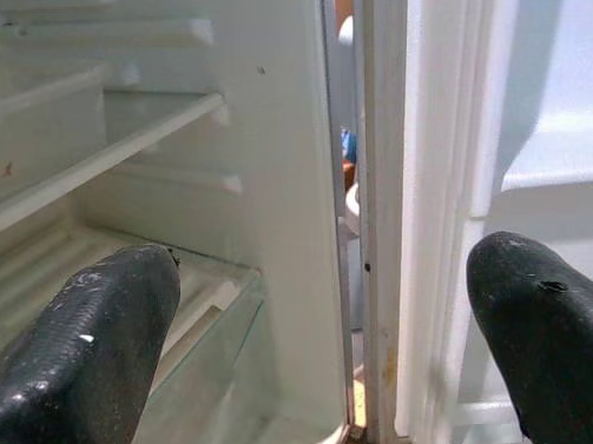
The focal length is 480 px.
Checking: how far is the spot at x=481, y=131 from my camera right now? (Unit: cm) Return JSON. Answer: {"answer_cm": 25.6}
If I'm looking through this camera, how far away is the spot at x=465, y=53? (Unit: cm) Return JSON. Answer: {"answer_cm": 25.1}
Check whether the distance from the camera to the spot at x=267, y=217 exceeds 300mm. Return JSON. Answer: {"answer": true}
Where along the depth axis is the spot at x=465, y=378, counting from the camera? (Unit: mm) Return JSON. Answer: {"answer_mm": 390}
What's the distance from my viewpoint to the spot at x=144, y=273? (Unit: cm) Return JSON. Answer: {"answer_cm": 8.3}
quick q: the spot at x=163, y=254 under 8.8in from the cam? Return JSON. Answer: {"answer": true}
